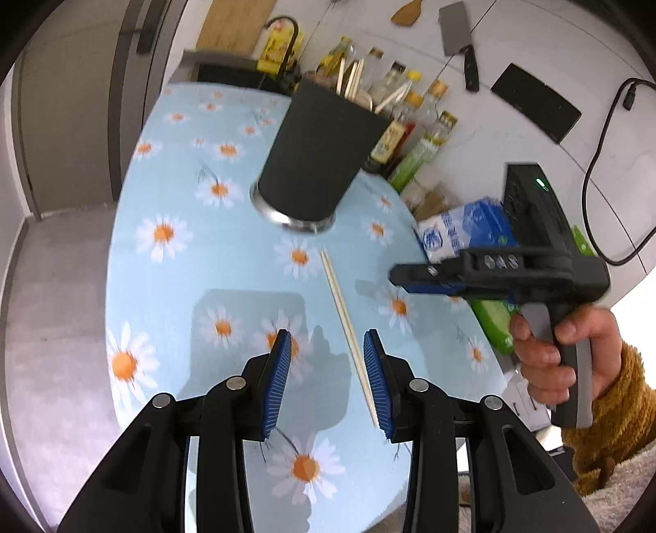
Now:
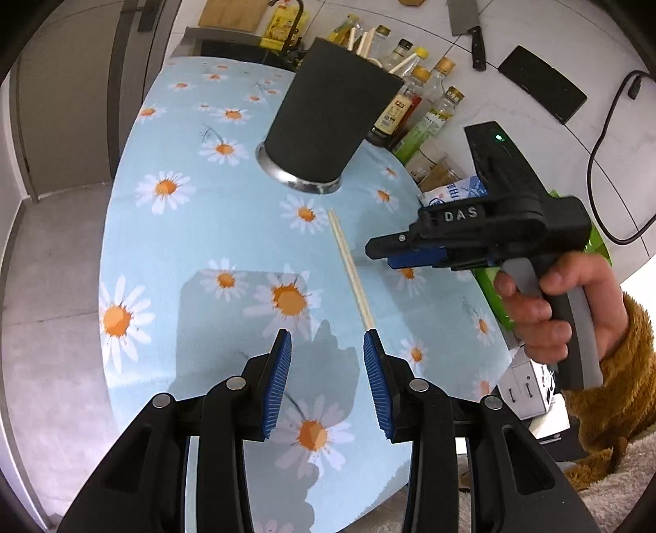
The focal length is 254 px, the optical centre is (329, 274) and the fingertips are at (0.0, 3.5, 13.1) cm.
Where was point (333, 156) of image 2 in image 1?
[325, 197]
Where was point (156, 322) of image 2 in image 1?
[162, 368]
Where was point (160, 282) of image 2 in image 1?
[163, 328]
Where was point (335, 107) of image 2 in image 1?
[325, 150]
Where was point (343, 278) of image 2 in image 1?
[335, 320]
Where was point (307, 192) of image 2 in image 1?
[301, 233]
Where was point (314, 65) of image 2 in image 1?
[304, 107]
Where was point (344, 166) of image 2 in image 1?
[337, 205]
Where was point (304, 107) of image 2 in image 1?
[294, 150]
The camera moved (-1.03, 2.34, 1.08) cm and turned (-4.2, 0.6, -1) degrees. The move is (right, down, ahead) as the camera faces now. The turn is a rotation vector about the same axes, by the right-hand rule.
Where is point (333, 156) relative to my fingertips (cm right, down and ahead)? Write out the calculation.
In image 1: (325, 197)
Lens distortion: too large to triangulate
Depth: about 25.9 cm
Right of the camera: about 0.4 cm
Down from the camera: about -13.1 cm
Offset = (right, down, depth) - fingertips = (0.4, -13.1, 25.9) - (0.0, 3.5, 13.1) = (0.4, -16.6, 12.8) cm
If I closed now, would that point be between the fingertips? no
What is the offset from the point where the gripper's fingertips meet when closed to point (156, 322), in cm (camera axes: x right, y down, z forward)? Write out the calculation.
In image 1: (162, 368)
Lens distortion: too large to triangulate
Depth: about 14.1 cm
Right of the camera: about -11.8 cm
Down from the camera: about 3.3 cm
Offset = (right, down, depth) - fingertips = (-11.8, 3.3, 14.1) - (0.0, 3.5, 13.1) = (-11.8, -0.2, 1.0) cm
If I closed now, would that point be between the fingertips? no
